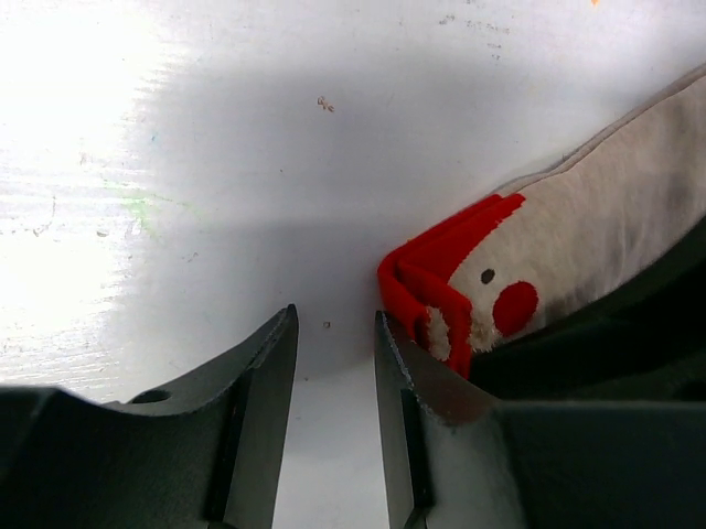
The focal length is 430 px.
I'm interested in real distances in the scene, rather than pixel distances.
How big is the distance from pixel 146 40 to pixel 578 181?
0.158 meters

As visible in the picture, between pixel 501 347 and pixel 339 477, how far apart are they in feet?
0.291

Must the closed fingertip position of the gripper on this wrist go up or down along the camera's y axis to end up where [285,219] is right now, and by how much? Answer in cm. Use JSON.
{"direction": "up", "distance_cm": 3.3}

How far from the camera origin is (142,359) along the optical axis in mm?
141

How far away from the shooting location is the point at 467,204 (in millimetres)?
161

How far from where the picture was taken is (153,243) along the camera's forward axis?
0.131 meters

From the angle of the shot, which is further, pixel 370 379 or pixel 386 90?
pixel 370 379

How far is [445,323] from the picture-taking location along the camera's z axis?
5.92 inches

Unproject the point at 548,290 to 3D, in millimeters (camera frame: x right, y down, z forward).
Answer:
(82, 10, 179)

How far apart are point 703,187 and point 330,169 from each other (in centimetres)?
17.4

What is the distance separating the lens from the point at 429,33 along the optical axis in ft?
0.451

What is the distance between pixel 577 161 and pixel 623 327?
0.223 ft

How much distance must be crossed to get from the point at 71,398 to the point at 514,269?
0.159 metres

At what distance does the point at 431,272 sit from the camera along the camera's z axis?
156 millimetres

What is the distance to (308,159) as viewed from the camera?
13.8 centimetres

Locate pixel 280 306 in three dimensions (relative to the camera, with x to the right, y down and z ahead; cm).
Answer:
(-2.5, 1.4, 15.1)

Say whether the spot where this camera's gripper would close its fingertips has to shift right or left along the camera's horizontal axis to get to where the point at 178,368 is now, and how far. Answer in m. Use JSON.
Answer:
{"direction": "left", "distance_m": 0.053}

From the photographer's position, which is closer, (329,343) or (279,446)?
(279,446)

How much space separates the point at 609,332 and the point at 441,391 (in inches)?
3.70

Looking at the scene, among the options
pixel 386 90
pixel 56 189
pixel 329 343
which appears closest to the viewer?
pixel 56 189

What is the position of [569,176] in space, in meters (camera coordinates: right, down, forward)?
(0.085, -0.035, 0.168)

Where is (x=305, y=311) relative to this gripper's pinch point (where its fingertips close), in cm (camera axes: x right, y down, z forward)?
(-1.1, -0.2, 0.5)

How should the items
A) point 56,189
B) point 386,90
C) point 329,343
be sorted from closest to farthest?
point 56,189 < point 386,90 < point 329,343

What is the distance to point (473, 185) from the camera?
0.524 feet

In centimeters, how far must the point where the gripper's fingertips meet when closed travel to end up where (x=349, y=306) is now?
1.1

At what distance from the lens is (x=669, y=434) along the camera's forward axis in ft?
0.102

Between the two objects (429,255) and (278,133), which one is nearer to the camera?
(278,133)
